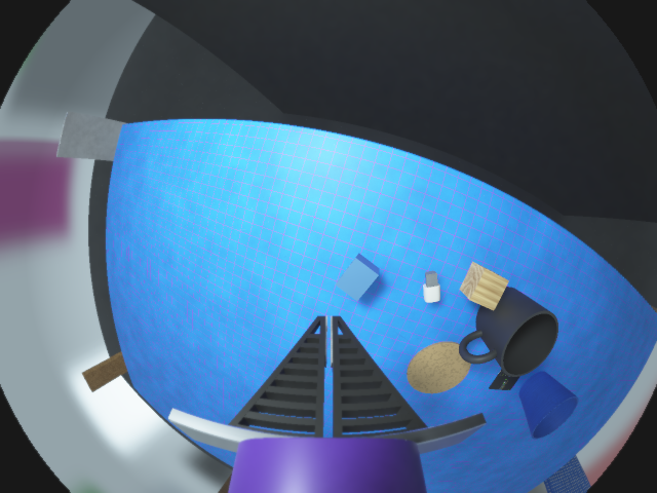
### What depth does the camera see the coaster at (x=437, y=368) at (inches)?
Estimated at 9.7 inches.

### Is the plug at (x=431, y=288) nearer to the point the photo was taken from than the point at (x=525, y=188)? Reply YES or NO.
YES.

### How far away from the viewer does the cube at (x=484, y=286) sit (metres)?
I'd say 0.190 metres.

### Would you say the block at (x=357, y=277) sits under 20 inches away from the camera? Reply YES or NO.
YES.

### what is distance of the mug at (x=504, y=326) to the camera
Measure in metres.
Roughly 0.164 metres from the viewpoint.

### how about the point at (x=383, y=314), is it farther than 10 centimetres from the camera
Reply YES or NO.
YES.

